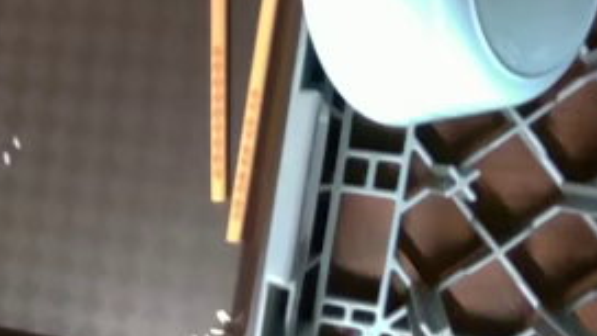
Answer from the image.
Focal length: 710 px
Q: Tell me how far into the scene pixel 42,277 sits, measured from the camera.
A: Its depth is about 35.2 cm.
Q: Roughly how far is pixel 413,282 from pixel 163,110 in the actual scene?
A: It's about 14.2 cm.
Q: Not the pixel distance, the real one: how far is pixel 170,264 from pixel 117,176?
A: It's about 5.1 cm.
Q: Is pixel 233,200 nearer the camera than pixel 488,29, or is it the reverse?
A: Pixel 488,29 is in front.
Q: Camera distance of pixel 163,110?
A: I'd say 34.4 cm.
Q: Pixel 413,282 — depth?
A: It's about 32.3 cm away.
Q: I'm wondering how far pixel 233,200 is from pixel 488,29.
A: Approximately 15.4 cm.
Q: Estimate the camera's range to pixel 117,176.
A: Depth: 34.7 cm.
